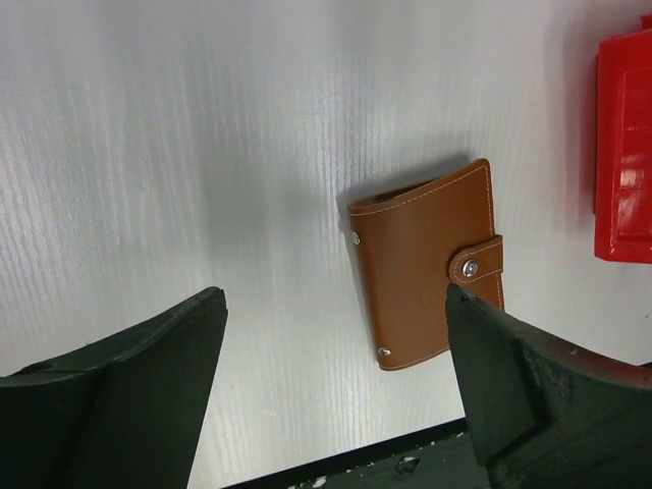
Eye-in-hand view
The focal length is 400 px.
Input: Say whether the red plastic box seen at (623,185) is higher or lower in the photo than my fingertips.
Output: Higher
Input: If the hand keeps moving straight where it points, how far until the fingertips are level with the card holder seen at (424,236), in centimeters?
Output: 5.0cm
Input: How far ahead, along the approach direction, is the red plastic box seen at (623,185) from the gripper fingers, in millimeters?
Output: 75mm
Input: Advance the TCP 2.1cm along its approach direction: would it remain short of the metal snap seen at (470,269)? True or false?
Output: True
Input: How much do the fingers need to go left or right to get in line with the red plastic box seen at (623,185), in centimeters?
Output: 15.0cm right
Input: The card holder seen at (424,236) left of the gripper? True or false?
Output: False
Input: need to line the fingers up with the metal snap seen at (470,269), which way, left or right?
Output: Right
